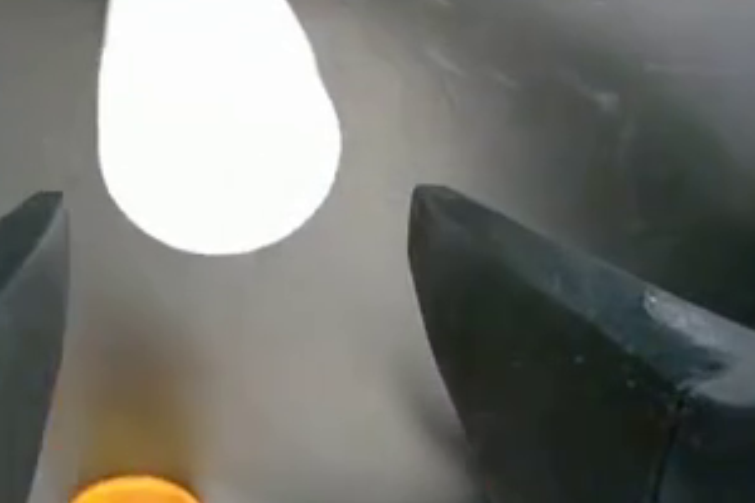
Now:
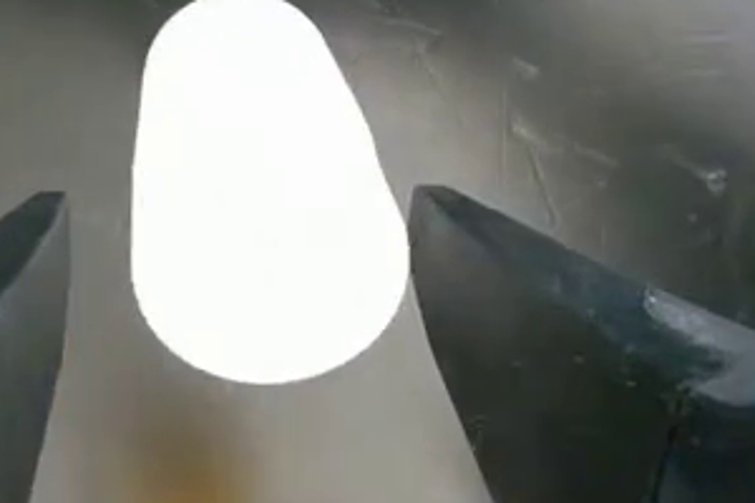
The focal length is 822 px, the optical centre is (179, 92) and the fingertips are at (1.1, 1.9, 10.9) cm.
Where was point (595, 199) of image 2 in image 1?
[500, 118]
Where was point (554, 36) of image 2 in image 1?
out of view
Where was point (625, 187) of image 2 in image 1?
[527, 107]
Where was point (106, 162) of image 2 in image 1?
[70, 90]
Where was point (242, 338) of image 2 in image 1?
[194, 213]
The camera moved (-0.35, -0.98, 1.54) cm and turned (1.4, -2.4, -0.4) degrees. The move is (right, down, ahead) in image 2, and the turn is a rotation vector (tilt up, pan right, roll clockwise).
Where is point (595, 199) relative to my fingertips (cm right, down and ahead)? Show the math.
Match in image 1: (500, 118)
Lens distortion: small
With the camera's turn undone = (500, 118) rotated by (-1.4, 2.4, 0.4) degrees = (540, 141)
Disparity in y = 141 - 199 = -58 px
Pixels from centre = 141 - 92 = 49 px
Depth = (focal length * move down - pixels from centre * move ahead) / disparity = (822 * (-0.98) - 49 * 1.54) / (-58) = (-805.56 - 75.46) / (-58) = -881.02 / (-58) = 15.2 cm
Right of the camera = (x - centre x) * depth / focal length = (595 - 179) * 15.2 / 822 = 7.7 cm
Down from the camera = (y - centre y) * depth / focal length = (199 - 92) * 15.2 / 822 = 2.0 cm
From the fingertips = (right, down, depth) - fingertips = (7.7, 2.0, 15.2) - (1.1, 1.9, 10.9) = (6.6, 0.1, 4.3) cm
Is that point where the fingertips would close? no
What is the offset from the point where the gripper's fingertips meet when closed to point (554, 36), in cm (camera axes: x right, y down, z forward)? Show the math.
Match in image 1: out of view, so can't triangulate
Estimated depth: about 14.4 cm
Right of the camera = (x - centre x) * depth / focal length = (554 - 179) * 14.4 / 822 = 6.6 cm
Down from the camera = (y - centre y) * depth / focal length = (36 - 92) * 14.4 / 822 = -1.0 cm
From the fingertips = (right, down, depth) - fingertips = (6.6, -1.0, 14.4) - (1.1, 1.9, 10.9) = (5.5, -2.9, 3.5) cm
Is that point where the fingertips would close? no
